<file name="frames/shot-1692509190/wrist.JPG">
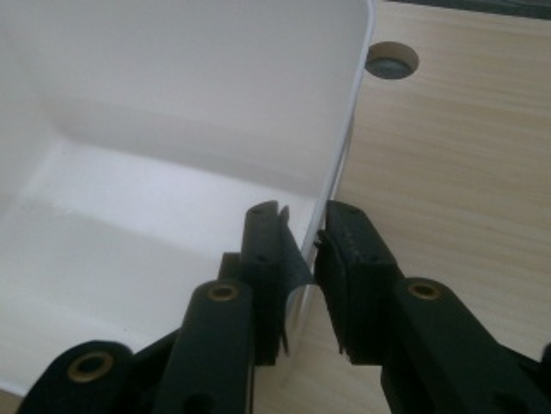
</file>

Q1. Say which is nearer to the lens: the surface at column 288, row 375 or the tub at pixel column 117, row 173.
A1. surface at column 288, row 375

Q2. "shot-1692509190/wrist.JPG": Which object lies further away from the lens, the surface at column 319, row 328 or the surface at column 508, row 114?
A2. surface at column 508, row 114

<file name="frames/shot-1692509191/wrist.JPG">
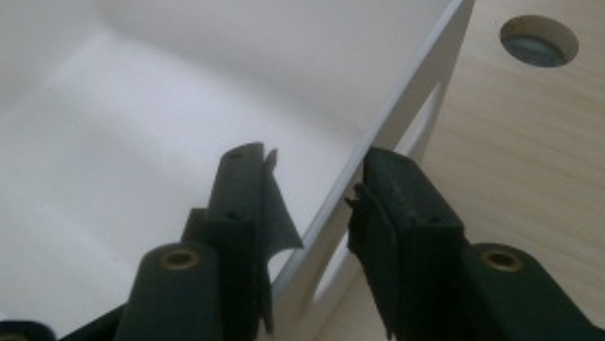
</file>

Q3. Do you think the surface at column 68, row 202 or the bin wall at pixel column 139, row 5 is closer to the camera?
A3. surface at column 68, row 202

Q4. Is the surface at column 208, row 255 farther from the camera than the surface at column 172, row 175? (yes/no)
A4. No

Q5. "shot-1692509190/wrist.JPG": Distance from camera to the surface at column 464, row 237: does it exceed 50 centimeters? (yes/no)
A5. No

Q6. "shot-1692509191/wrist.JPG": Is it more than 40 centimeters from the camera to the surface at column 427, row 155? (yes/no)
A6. No

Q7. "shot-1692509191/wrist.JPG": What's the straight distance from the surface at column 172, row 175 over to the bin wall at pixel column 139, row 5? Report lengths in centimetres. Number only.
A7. 12.3

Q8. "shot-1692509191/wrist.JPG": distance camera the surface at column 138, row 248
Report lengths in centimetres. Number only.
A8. 24.5

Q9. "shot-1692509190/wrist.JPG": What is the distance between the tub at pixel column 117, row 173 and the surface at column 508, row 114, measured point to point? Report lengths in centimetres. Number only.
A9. 30.9

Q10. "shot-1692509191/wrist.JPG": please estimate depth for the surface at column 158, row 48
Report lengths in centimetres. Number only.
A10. 31.2

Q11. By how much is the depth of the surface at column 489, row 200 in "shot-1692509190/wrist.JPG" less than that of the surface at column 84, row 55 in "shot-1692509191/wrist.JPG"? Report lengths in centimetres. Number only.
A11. 4.8

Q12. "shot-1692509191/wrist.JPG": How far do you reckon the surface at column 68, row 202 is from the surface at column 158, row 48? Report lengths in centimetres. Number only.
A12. 11.9

